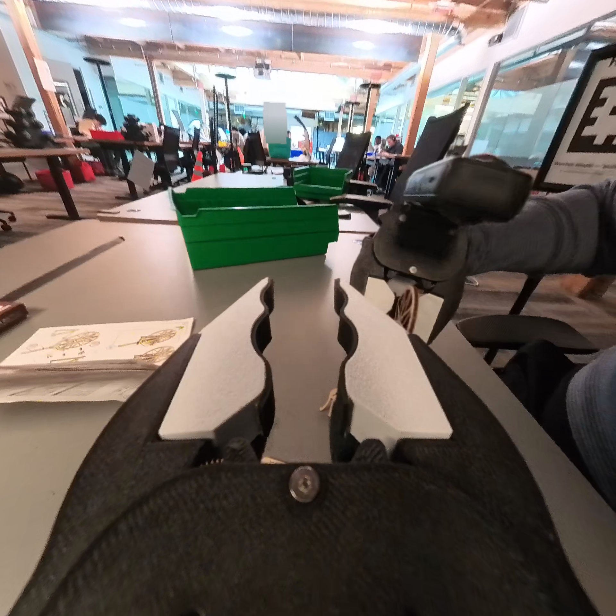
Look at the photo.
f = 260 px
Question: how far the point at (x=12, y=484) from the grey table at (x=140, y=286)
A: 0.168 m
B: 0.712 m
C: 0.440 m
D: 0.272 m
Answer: D

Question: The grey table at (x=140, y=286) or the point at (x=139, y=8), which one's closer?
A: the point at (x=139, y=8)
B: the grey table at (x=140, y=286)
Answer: B

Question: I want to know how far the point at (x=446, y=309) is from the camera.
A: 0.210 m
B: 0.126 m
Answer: A

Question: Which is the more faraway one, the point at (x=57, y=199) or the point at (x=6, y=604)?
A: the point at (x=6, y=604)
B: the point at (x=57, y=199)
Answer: B

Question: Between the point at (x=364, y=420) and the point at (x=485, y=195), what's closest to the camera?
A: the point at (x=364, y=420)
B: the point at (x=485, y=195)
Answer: A

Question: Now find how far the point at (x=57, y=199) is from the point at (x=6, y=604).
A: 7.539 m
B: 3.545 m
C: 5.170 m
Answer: C

